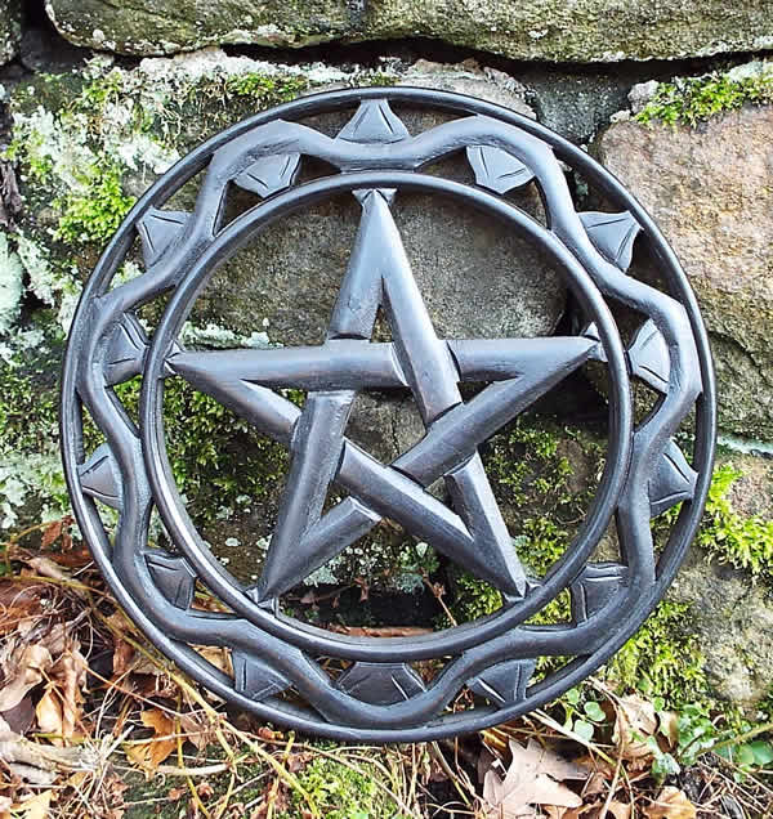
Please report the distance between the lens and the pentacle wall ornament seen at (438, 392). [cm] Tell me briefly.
Approximately 58.8 cm.
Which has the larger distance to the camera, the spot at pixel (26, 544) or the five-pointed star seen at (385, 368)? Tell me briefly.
The spot at pixel (26, 544) lies farther out.
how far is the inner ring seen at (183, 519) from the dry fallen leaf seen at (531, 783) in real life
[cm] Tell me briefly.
About 21.6 cm, straight-line.
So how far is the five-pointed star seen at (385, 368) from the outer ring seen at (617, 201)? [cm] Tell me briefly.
Somewhere around 13.1 cm.
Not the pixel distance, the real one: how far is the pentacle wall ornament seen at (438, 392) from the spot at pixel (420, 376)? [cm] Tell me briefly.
I get 1.1 cm.
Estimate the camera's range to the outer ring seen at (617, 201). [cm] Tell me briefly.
That's 60.1 cm.
